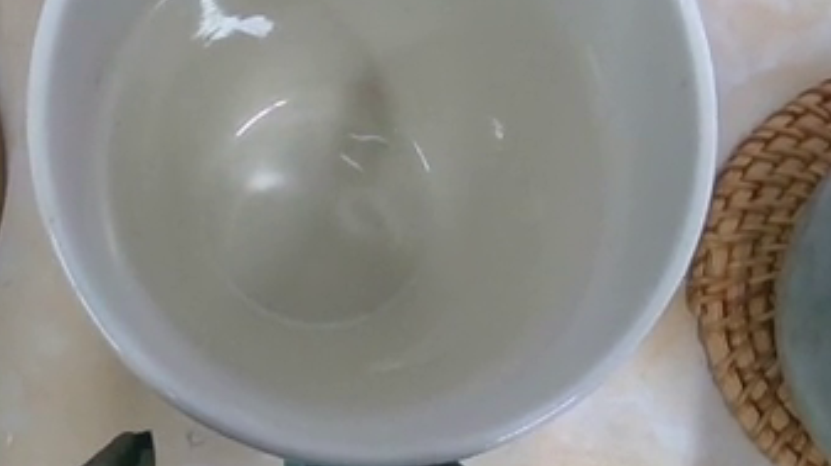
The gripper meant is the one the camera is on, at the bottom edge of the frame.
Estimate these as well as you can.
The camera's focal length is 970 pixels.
Robot, how far are your fingertips from the woven coaster at x=777, y=166? Roughly is fine. Answer in a sentence. The woven coaster at x=777, y=166 sits 15 centimeters from the gripper's fingertips.
